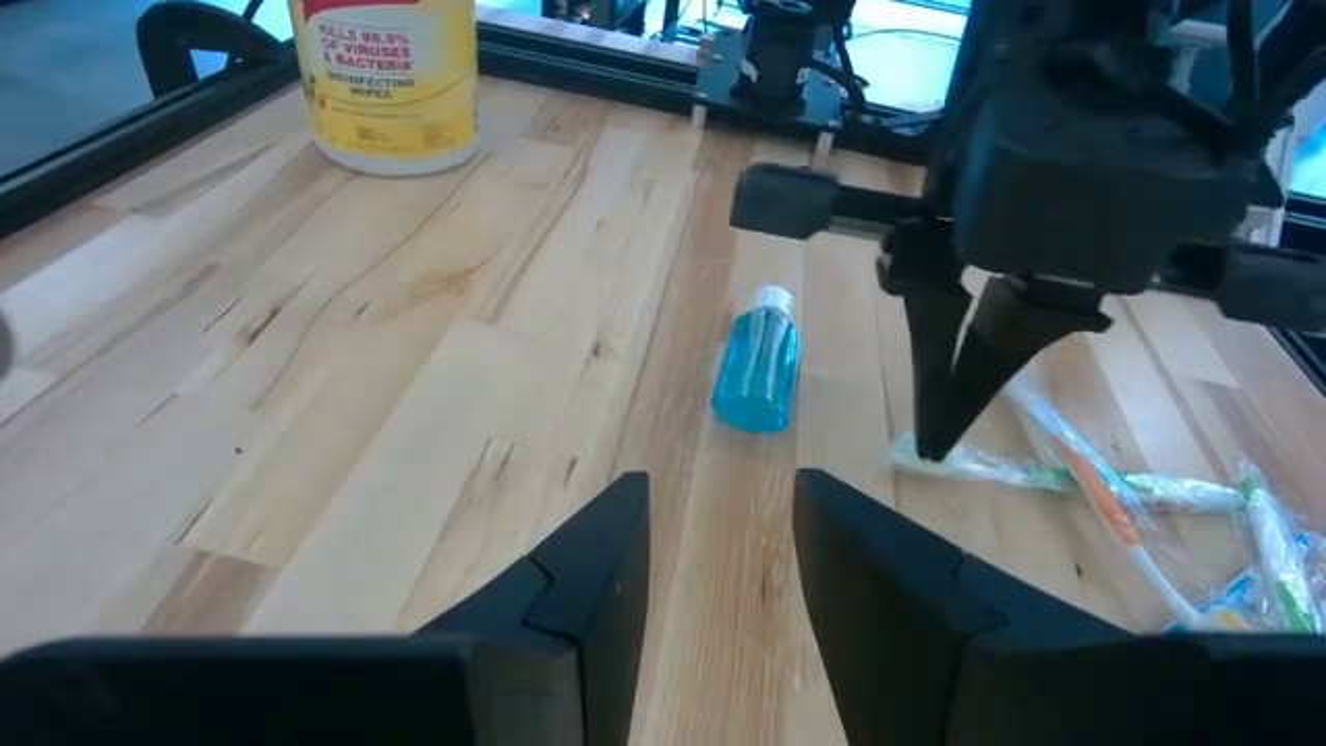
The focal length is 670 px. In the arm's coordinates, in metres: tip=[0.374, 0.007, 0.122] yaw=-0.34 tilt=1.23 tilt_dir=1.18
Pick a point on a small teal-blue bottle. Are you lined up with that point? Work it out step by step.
Small teal-blue bottle: pixel (757, 374)
Where the gripper would land if lowered vertically: below the picture
Gap right in the picture ≈ 0.046 m
Gap up in the picture ≈ 0.168 m
Picture right, in the arm's axes = (cos(yaw), sin(yaw)) = (cos(-0.34), sin(-0.34)) = (0.943, -0.333)
Picture up, in the arm's axes = (-sin(yaw), cos(yaw)) = (0.333, 0.943)
Move = gap right · picture right + gap up · picture up = 0.046 · (0.943, -0.333) + 0.168 · (0.333, 0.943) = (0.099, 0.143) m
New position = tip + move = (0.374, 0.007) + (0.099, 0.143) = (0.473, 0.150) m
Distance to move = √(0.099² + 0.143²) = 0.174 m
Lined up (within 0.02 m)? 0.174 ≥ 0.02, so no
